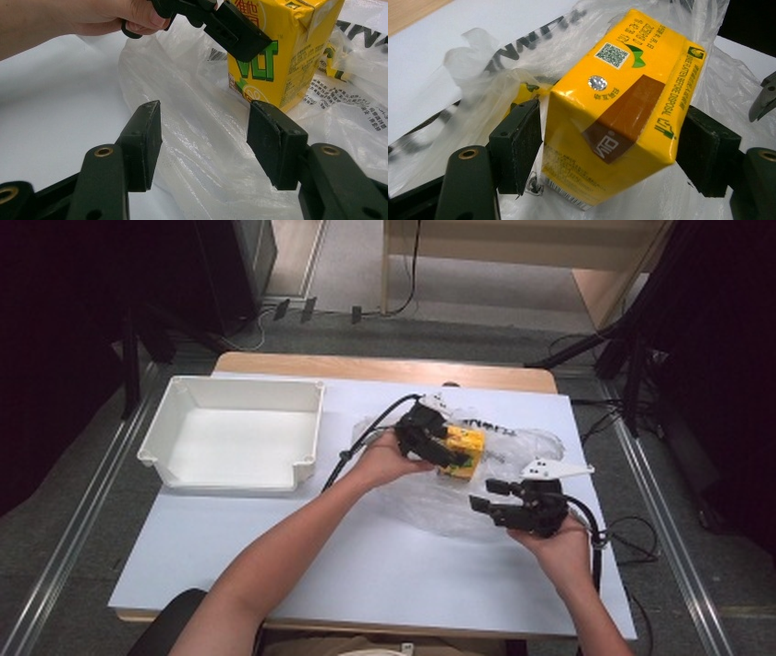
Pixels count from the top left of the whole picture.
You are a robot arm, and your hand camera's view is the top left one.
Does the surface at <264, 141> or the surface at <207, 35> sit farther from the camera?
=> the surface at <207, 35>
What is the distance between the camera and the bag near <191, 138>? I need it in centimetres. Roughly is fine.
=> around 19 centimetres
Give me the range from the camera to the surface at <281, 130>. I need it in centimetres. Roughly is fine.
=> around 7 centimetres
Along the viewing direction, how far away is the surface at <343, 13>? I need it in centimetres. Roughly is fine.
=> around 20 centimetres
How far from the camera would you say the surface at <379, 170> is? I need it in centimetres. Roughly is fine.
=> around 14 centimetres
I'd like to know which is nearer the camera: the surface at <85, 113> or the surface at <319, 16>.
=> the surface at <319, 16>
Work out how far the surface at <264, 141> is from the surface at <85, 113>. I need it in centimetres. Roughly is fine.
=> around 22 centimetres
